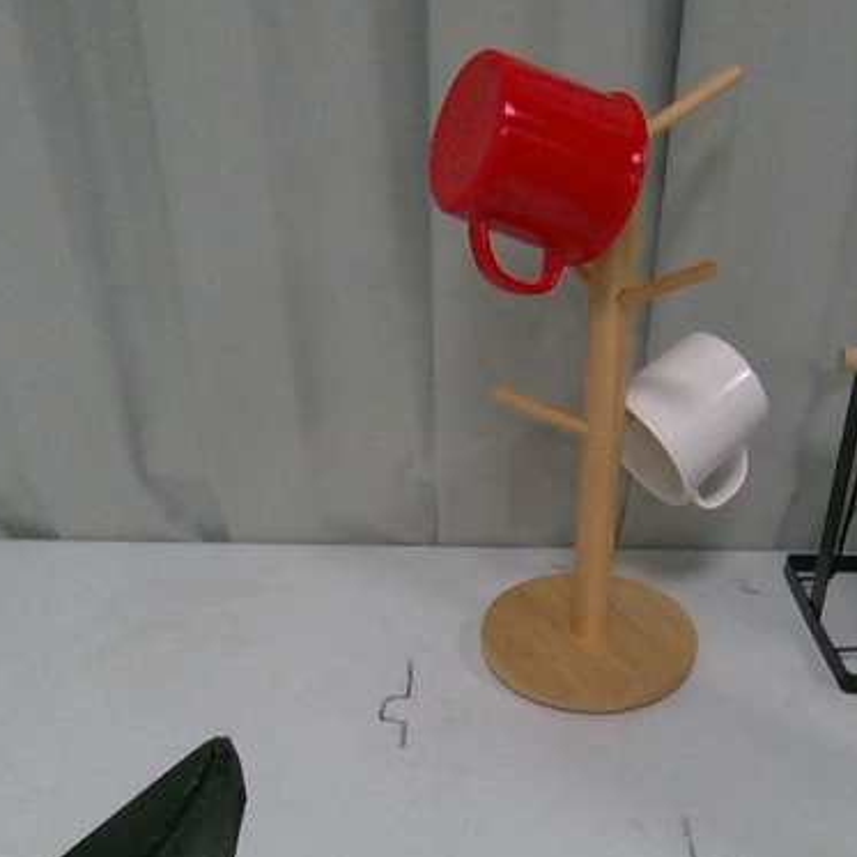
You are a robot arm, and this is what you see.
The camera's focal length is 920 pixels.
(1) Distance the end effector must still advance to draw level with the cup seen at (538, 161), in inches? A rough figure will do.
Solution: About 12 in
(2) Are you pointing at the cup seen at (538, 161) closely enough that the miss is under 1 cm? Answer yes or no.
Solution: No
